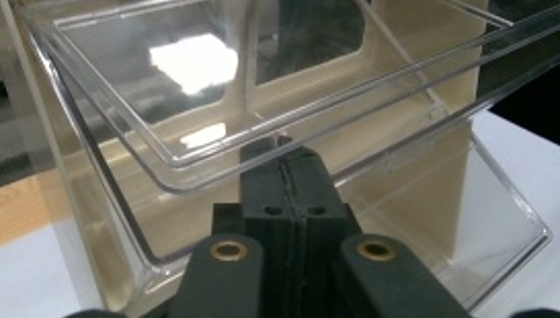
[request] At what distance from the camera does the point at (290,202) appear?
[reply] 8.9 cm
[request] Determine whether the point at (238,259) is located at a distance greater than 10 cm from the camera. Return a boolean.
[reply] false
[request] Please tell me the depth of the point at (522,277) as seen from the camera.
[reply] 38.0 cm
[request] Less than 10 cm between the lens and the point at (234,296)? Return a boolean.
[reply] true
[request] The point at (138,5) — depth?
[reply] 13.8 cm
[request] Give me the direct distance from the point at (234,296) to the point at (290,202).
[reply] 3.0 cm
